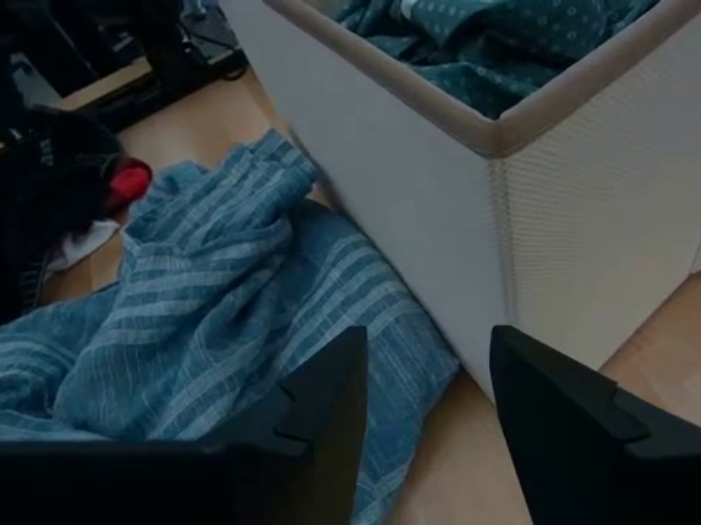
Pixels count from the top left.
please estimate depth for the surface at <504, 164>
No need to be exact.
103 millimetres
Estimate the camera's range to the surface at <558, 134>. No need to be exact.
106 millimetres
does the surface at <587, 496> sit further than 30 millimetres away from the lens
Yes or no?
Yes
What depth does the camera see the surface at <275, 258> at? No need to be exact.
315 millimetres
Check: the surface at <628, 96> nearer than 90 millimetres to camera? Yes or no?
No
